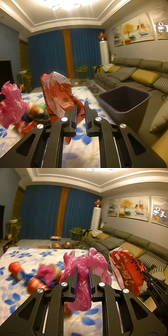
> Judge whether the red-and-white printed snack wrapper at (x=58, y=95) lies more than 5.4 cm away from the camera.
yes
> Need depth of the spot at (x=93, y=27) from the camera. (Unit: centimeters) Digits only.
298
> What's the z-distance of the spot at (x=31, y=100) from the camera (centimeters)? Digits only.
54
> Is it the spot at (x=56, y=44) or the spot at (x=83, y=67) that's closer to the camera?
spot at (x=83, y=67)
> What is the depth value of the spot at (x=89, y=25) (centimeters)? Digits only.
279
